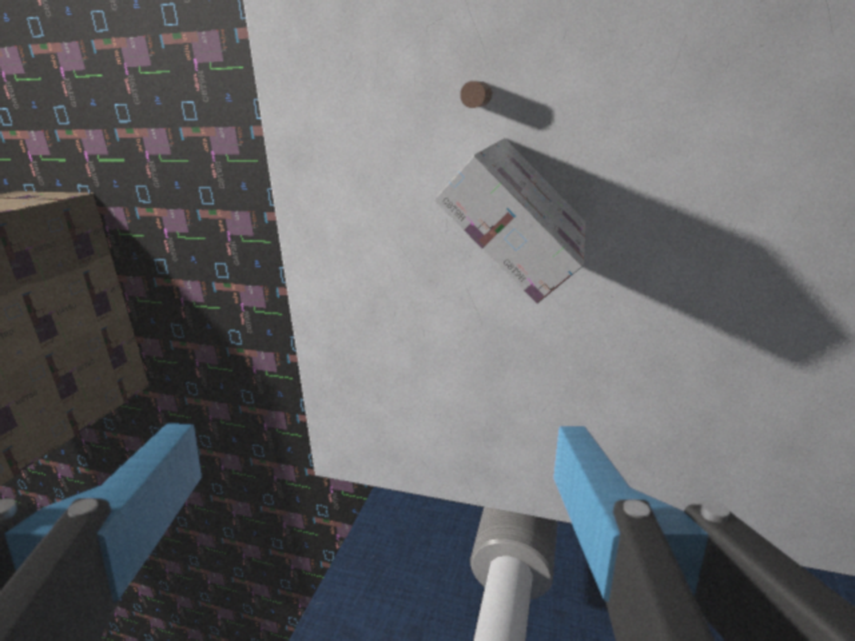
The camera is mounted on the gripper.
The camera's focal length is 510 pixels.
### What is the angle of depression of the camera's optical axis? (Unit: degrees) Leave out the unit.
61

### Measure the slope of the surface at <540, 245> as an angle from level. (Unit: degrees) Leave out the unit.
0

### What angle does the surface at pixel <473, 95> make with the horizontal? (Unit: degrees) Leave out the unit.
0

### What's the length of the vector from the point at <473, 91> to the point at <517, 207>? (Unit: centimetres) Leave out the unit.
12

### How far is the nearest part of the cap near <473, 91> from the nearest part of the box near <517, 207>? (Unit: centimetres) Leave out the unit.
3

